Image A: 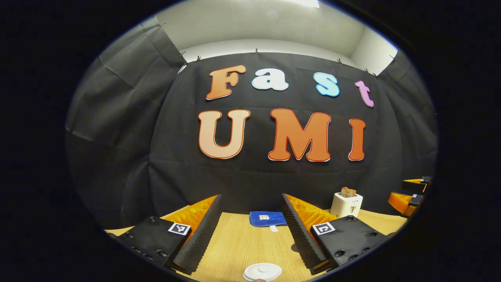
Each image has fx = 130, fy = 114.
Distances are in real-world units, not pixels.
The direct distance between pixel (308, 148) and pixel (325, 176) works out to 0.196m.
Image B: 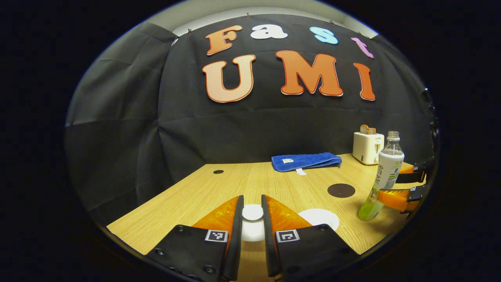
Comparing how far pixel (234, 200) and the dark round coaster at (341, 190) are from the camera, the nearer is pixel (234, 200).
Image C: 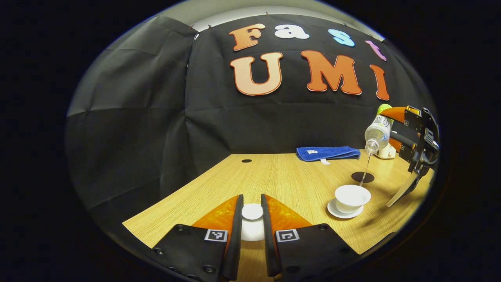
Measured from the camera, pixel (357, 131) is 0.550m away.
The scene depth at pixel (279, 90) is 0.622m.
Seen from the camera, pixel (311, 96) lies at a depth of 0.590m.
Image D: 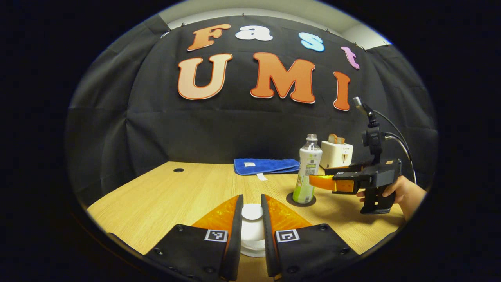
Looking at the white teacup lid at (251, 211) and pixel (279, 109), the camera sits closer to the white teacup lid at (251, 211).
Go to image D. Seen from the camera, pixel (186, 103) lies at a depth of 0.563m.
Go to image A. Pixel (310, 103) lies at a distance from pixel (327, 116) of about 0.130m.
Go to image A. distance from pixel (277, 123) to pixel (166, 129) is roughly 0.670m
